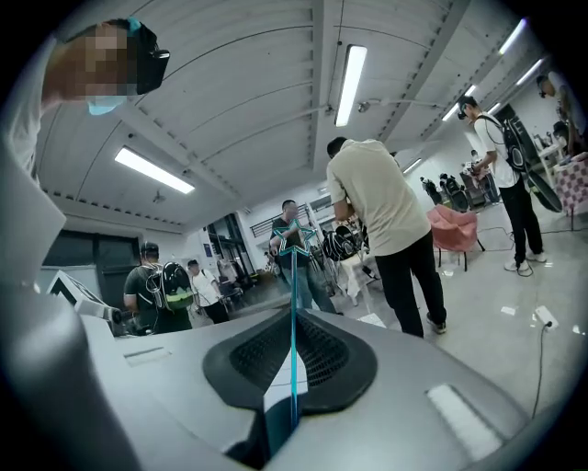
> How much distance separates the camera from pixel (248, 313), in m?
2.736m.
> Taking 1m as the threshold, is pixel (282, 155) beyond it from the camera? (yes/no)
Yes.
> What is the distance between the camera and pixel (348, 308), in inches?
70.5in.
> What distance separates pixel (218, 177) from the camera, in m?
2.235m.
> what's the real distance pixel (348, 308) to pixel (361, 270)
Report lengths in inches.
39.6in.
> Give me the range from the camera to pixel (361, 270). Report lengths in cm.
111.7cm.
